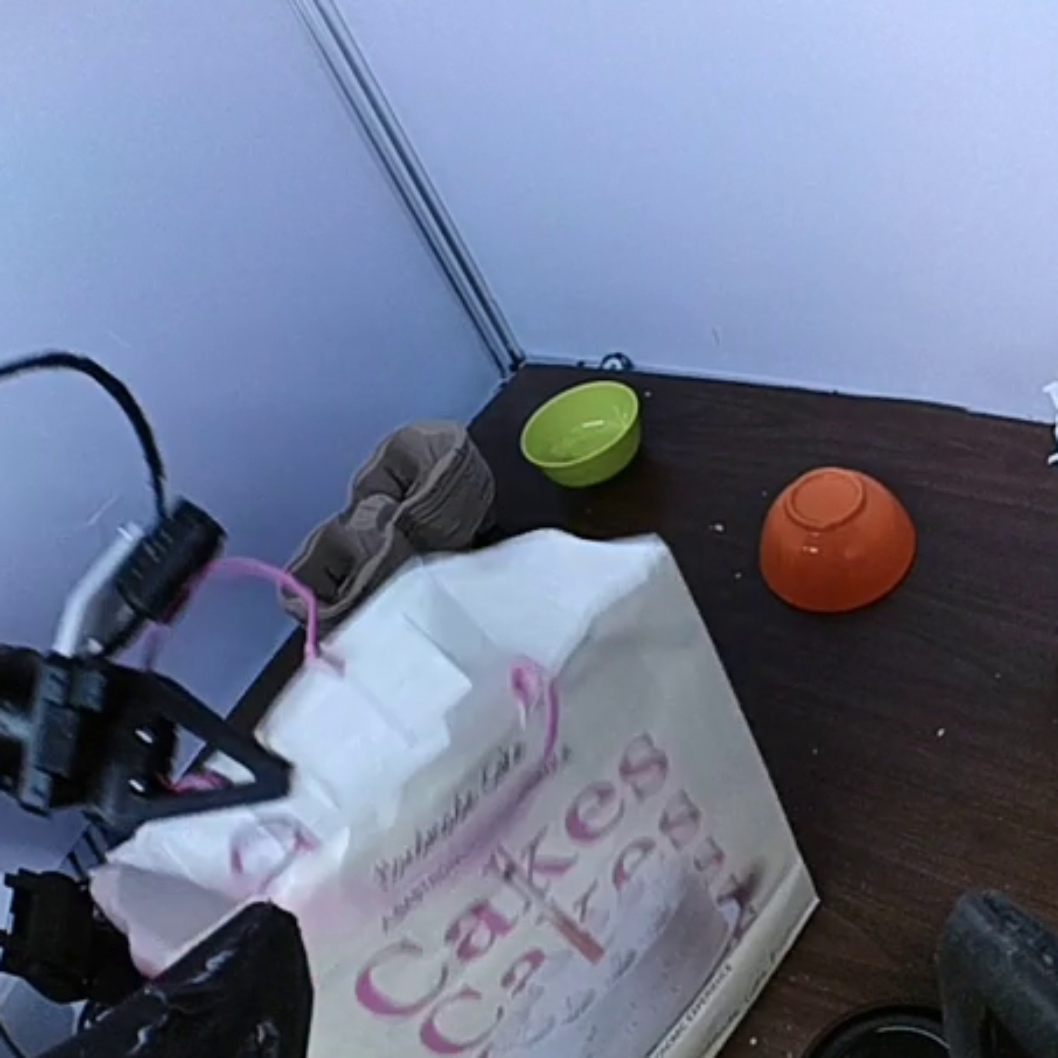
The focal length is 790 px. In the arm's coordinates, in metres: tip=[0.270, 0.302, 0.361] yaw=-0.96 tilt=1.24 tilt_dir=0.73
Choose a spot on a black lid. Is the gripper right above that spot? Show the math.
Black lid: at (888, 1052)
Where the gripper would land: below the picture
Error right in the picture ~ 0.021 m
Error up in the picture ~ 0.012 m
Picture right, in the arm's axes = (cos(yaw), sin(yaw)) = (cos(-0.96), sin(-0.96)) = (0.574, -0.819)
Picture up, in the arm's axes = (-sin(yaw), cos(yaw)) = (0.819, 0.574)
Move = error right * picture right + error up * picture up = 0.021 * (0.574, -0.819) + 0.012 * (0.819, 0.574) = (0.022, -0.010) m
New position = tip + move = (0.270, 0.302) + (0.022, -0.010) = (0.292, 0.292) m
Length of the move = sqrt(0.022**2 + (-0.010)**2) = 0.024 m
Lined up (within 0.02 m)? 0.024 >= 0.02, so no
